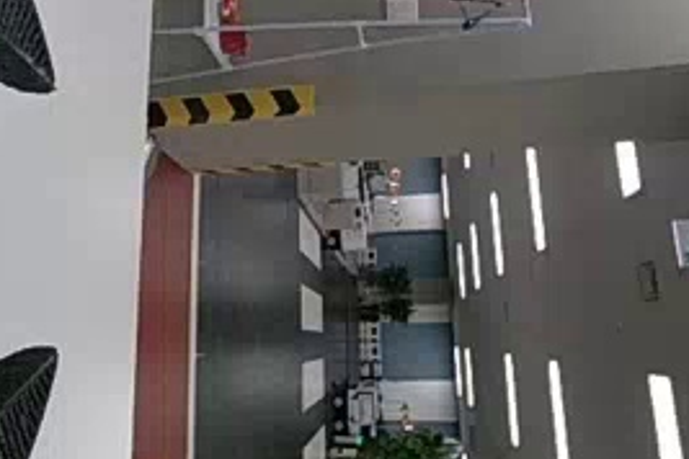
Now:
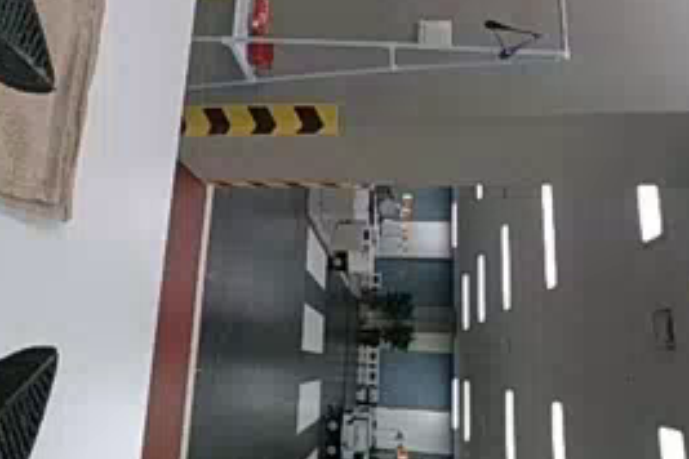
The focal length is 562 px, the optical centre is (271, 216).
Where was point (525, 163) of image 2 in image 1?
[502, 130]
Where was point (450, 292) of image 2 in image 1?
[445, 263]
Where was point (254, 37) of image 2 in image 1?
[225, 25]
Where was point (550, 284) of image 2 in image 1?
[540, 247]
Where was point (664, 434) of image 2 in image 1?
[654, 382]
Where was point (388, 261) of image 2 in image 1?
[382, 237]
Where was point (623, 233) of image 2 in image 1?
[604, 191]
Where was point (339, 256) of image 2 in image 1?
[332, 235]
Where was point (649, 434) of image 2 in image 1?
[639, 383]
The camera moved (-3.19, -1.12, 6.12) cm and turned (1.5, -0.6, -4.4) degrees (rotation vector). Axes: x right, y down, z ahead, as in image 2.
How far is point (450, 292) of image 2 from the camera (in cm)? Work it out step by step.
In image 1: (445, 263)
Lens distortion: small
Without the rotation = (445, 263) rotated by (-1.5, 0.6, 4.4) degrees = (447, 292)
Shift in x = 447 - 450 = -3 px, too small to triangulate
Depth by eye: about 1375.9 cm
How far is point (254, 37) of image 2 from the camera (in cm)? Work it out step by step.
In image 1: (225, 25)
Lens distortion: small
Without the rotation = (225, 25) rotated by (-1.5, 0.6, 4.4) degrees = (245, 39)
Shift in x = 245 - 254 = -9 px, too small to triangulate
Depth by eye: about 208.4 cm
